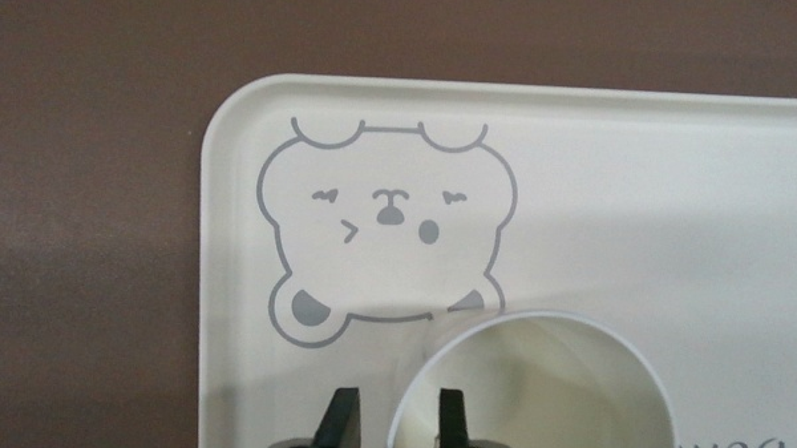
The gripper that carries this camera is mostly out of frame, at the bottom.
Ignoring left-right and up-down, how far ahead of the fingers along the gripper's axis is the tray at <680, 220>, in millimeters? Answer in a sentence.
Looking down the gripper's axis, the fingertips are behind the tray at <680, 220> by 64mm.

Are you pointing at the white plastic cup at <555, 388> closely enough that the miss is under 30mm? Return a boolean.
False

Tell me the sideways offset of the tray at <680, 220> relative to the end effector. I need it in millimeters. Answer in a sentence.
Seen from the wrist camera, the tray at <680, 220> is offset from the fingertips by 119mm to the right.

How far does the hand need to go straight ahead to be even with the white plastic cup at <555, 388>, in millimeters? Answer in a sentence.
To be level with the white plastic cup at <555, 388>, the gripper must still advance 36mm.

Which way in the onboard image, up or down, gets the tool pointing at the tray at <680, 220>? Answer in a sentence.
Aiming the end effector at the tray at <680, 220> requires, in the camera image, a move up.

